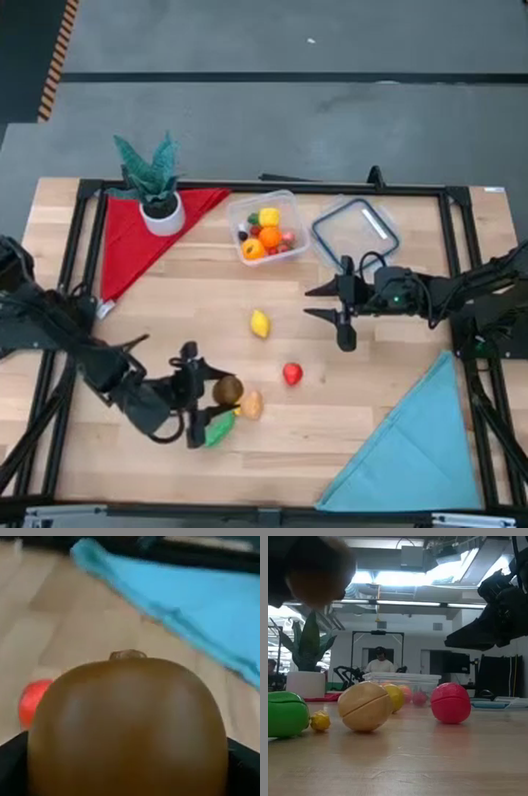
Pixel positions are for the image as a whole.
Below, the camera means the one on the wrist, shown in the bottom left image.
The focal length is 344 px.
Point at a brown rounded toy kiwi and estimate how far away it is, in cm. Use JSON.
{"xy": [126, 760], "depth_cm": 7.3}
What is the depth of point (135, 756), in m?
0.07
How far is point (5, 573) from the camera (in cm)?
48.7
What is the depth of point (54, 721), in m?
0.08
